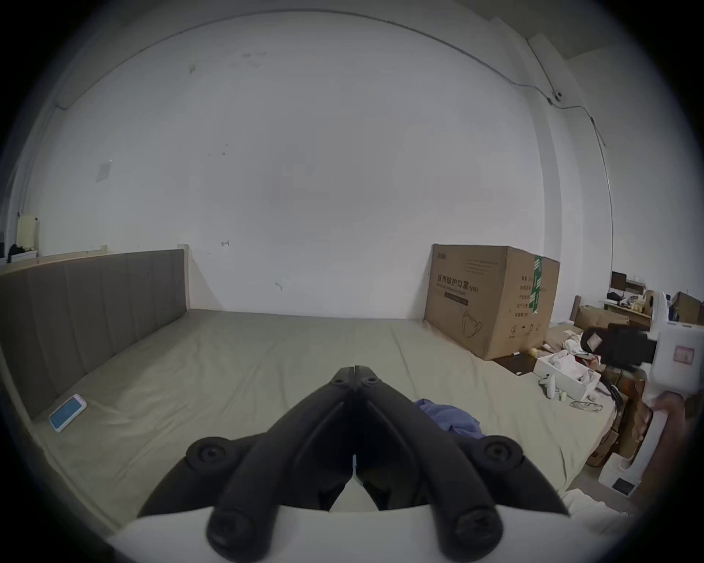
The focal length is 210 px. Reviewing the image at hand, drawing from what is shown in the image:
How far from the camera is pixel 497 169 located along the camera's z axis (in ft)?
4.171

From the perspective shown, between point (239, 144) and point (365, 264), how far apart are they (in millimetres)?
1062

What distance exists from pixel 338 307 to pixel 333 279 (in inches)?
6.79

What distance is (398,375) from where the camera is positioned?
645mm

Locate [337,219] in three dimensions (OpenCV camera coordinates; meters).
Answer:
(-0.081, -0.358, 1.140)

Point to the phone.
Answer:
(68,412)

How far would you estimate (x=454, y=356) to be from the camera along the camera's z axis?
2.605ft

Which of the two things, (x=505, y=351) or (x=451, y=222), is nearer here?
(x=505, y=351)

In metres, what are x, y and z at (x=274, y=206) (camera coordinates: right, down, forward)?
(-0.435, -0.425, 1.061)

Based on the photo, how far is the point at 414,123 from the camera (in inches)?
43.43

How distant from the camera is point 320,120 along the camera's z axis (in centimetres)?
100.7

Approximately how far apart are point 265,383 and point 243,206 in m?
0.953

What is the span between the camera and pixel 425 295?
132.3 centimetres

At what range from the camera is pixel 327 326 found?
1.062 meters

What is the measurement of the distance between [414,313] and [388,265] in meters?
0.373

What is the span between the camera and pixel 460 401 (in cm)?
49.9

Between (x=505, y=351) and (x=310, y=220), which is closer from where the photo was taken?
(x=505, y=351)
